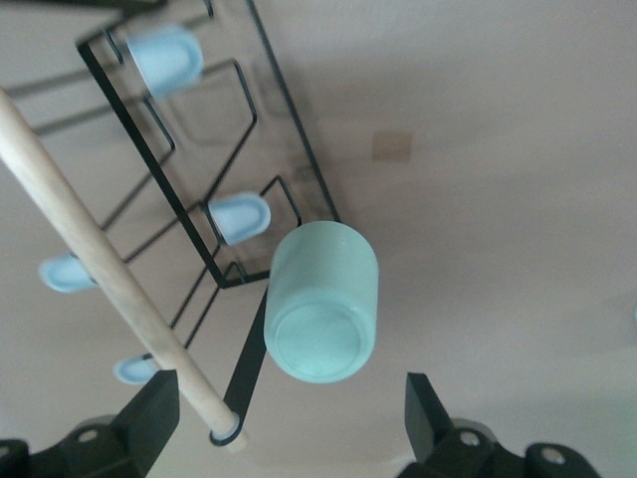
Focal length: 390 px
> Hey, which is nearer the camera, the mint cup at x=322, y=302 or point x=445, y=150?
the mint cup at x=322, y=302
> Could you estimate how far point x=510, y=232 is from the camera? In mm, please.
322 mm
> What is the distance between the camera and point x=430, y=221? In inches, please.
12.8 in
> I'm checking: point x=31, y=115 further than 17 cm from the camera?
yes
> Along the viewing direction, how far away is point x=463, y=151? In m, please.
0.293 m
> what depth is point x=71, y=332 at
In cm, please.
43.4 cm
